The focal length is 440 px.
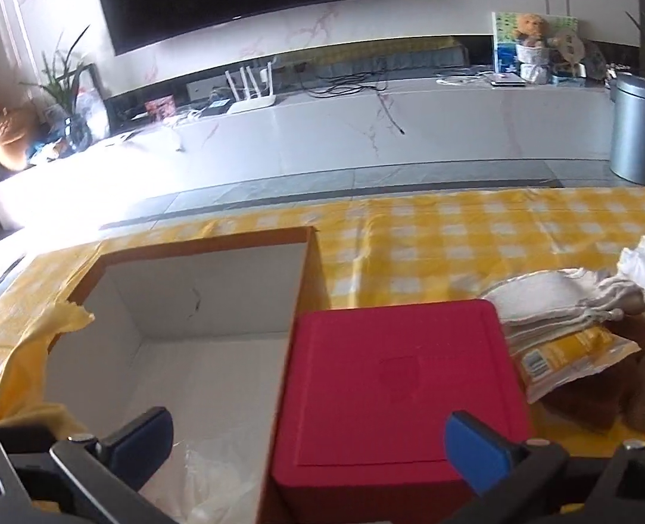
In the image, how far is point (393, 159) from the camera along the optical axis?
174.4cm

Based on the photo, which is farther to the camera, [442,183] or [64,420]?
[442,183]

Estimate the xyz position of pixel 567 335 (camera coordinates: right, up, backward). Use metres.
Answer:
(0.179, -0.049, -0.287)

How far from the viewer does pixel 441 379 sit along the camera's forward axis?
211 millimetres

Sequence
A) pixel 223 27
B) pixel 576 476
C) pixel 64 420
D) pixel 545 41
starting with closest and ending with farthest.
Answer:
pixel 576 476 → pixel 64 420 → pixel 545 41 → pixel 223 27

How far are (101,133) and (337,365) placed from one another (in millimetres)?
2153

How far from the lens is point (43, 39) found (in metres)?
1.713

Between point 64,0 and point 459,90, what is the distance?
1845 millimetres

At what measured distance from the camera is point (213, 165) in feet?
5.995

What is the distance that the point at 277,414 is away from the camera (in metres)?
0.209

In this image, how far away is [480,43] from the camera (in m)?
1.685

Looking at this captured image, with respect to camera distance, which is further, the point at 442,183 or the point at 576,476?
the point at 442,183

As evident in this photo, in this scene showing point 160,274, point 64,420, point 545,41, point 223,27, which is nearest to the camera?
point 64,420

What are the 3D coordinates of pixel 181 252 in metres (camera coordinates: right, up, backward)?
(-0.124, 0.010, -0.384)

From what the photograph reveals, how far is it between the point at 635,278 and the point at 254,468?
37.3 centimetres

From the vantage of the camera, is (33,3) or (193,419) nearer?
(193,419)

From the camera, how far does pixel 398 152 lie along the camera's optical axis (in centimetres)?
172.6

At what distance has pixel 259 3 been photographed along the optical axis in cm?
156.2

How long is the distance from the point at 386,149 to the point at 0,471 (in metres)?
1.760

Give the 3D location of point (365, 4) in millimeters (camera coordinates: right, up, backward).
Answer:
(180, 1070, -1622)

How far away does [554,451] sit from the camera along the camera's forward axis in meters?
0.083

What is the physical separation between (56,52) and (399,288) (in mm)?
2197

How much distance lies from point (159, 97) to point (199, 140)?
0.424 meters
